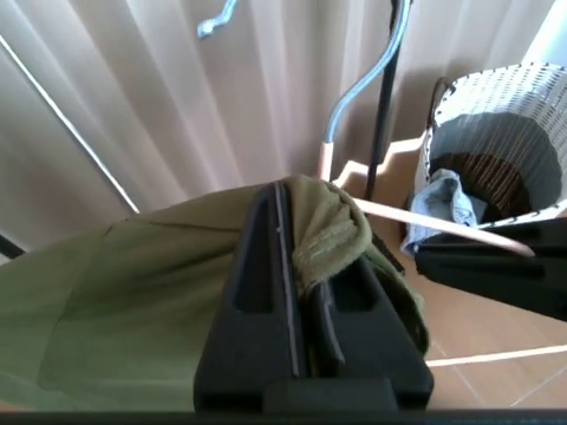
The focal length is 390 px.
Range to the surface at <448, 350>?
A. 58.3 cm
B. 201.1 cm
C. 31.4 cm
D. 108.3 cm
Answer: D
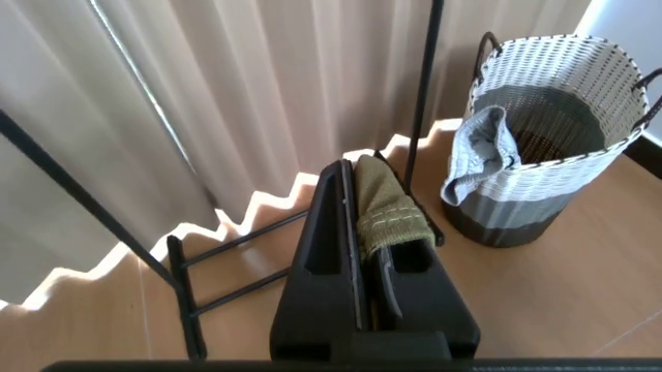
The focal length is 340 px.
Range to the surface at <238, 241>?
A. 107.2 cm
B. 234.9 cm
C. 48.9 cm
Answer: A
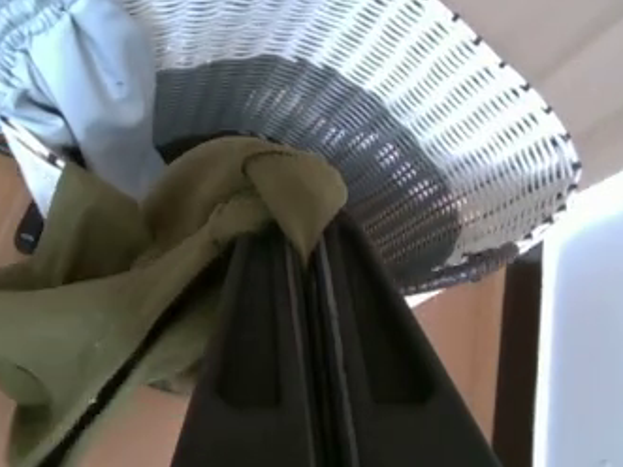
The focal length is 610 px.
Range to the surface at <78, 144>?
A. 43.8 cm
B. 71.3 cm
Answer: A
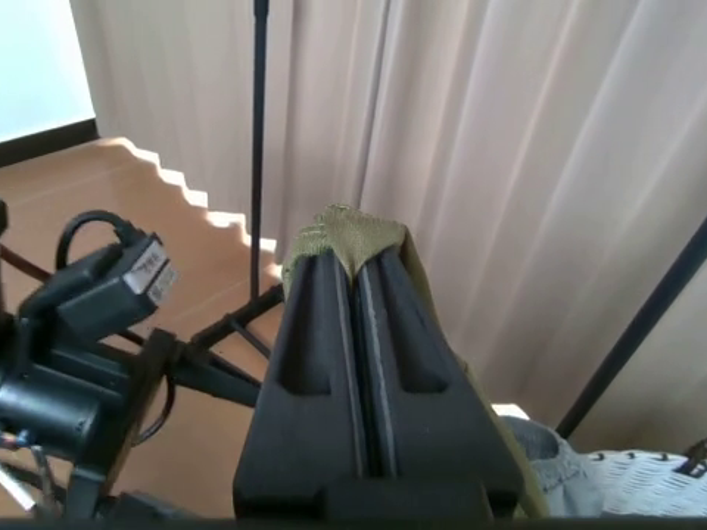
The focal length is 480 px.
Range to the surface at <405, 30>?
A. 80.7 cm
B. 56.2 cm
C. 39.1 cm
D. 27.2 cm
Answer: A
